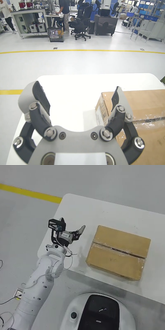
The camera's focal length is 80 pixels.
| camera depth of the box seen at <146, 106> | 28.4 cm |
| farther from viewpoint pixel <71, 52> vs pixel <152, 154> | Pixel <71, 52> |
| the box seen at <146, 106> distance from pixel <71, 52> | 215.5 cm |
